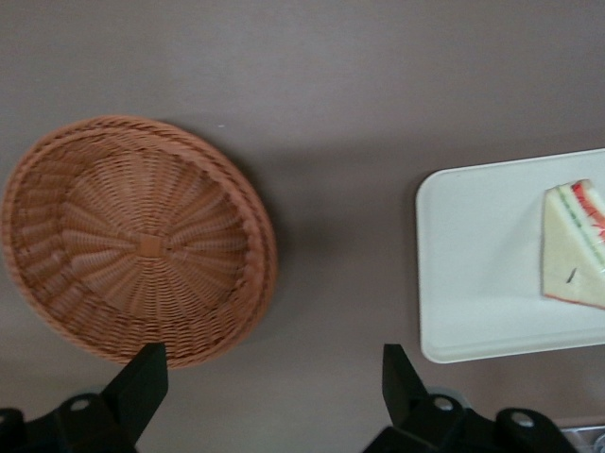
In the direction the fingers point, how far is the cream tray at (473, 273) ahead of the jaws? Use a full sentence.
The axial distance from the jaws to the cream tray is 29.3 cm.
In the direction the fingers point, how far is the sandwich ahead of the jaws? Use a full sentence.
The axial distance from the jaws to the sandwich is 28.8 cm.
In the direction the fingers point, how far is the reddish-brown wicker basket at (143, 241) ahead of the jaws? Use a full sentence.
The axial distance from the jaws to the reddish-brown wicker basket is 27.0 cm.
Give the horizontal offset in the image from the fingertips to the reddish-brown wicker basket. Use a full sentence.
Measured sideways from the fingers, the position of the reddish-brown wicker basket is 17.7 cm left.
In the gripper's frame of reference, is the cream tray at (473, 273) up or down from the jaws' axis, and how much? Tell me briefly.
You'd move 5.0 cm down.
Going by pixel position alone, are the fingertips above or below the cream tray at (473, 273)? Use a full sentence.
The fingertips appear below the cream tray at (473, 273) in the image.
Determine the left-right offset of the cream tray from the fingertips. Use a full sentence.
Compared with the fingertips, the cream tray sits off to the side by 22.6 cm right.
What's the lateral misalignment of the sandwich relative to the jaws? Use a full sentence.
To line the gripper up with the sandwich, it needs to move 34.0 cm right.
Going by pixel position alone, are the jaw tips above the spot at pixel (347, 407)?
Yes.
